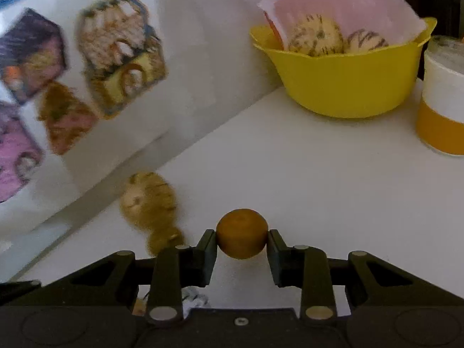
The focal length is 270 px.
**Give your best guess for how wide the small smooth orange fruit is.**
2.7 centimeters

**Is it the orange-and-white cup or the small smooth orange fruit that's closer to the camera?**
The small smooth orange fruit

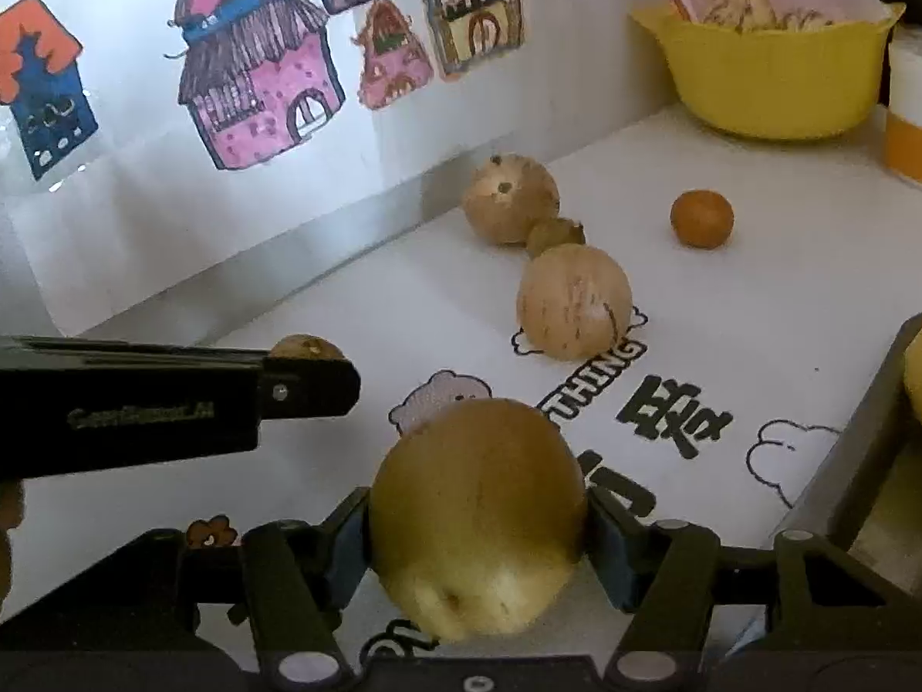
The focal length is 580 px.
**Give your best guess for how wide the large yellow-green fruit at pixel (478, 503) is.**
4.6 centimeters

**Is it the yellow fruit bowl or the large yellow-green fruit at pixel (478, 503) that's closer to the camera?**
The large yellow-green fruit

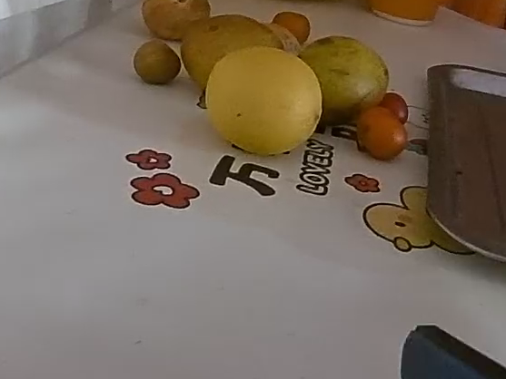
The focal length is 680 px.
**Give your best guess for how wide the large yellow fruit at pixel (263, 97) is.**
5.9 centimeters

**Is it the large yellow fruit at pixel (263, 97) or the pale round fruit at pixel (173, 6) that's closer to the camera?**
The large yellow fruit

